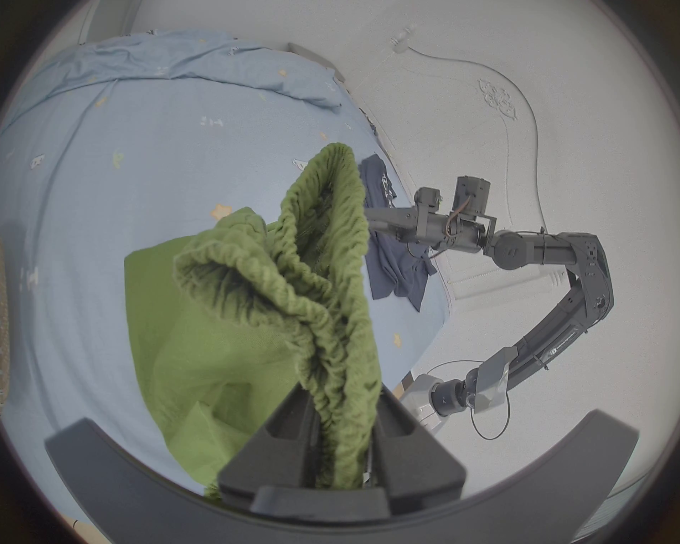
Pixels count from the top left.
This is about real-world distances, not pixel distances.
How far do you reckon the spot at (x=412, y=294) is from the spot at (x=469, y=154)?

60.0 cm

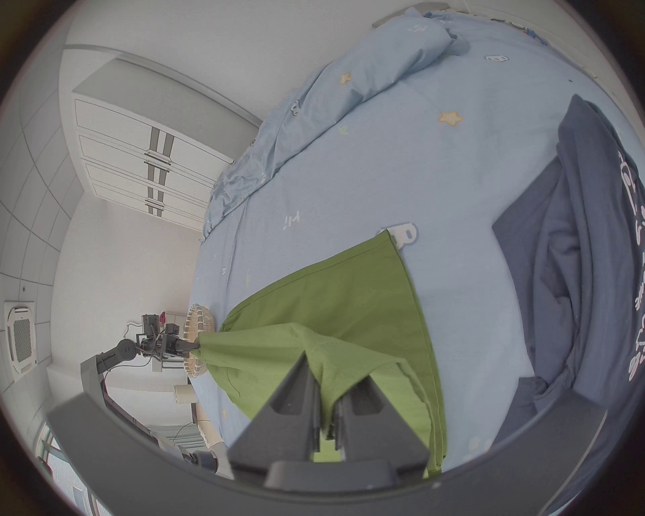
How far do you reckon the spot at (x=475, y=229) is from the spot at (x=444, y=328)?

10.2 cm

